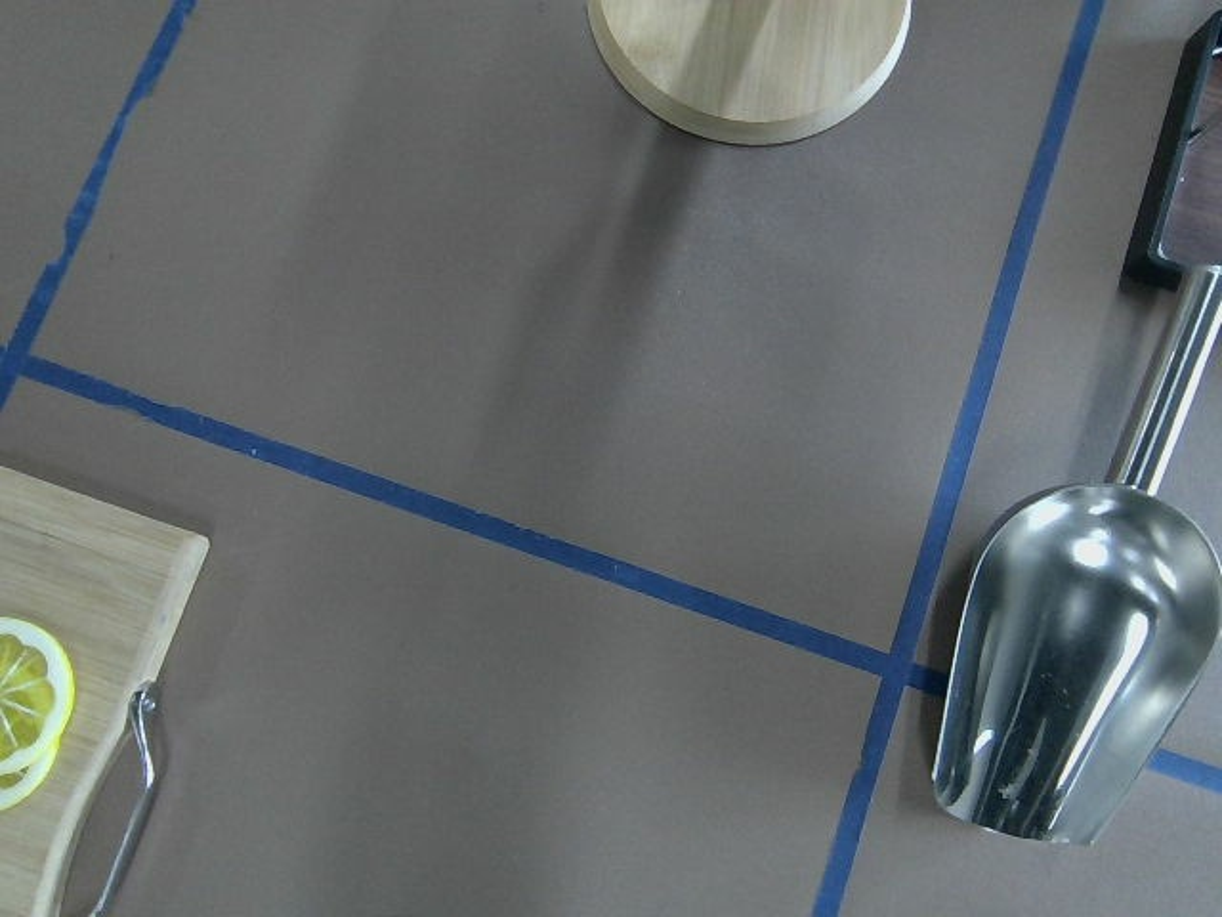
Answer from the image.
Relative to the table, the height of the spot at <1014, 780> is 0.8 in.
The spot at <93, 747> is 0.6 in above the table.
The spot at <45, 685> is 0.8 in above the table.
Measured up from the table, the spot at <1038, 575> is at 1.4 in.
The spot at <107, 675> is 0.6 in above the table.
